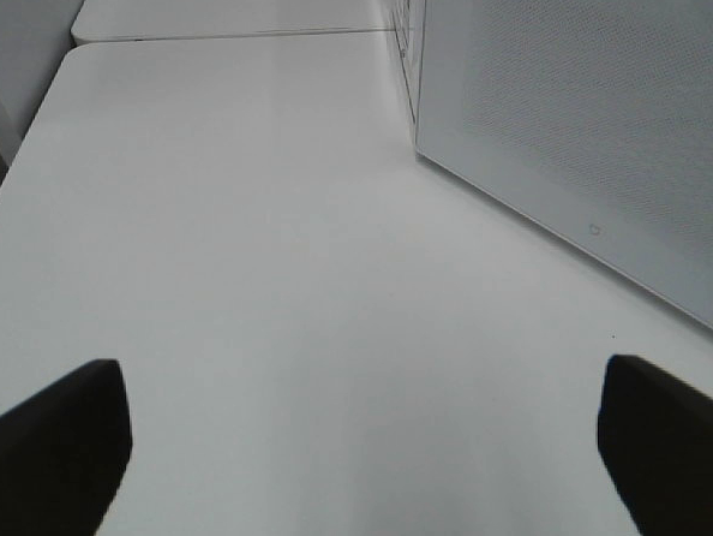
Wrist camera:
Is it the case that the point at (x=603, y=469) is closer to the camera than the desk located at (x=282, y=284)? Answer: Yes.
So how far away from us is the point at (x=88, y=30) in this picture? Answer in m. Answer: 0.69 meters.
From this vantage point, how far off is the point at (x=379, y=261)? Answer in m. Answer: 0.46 meters.
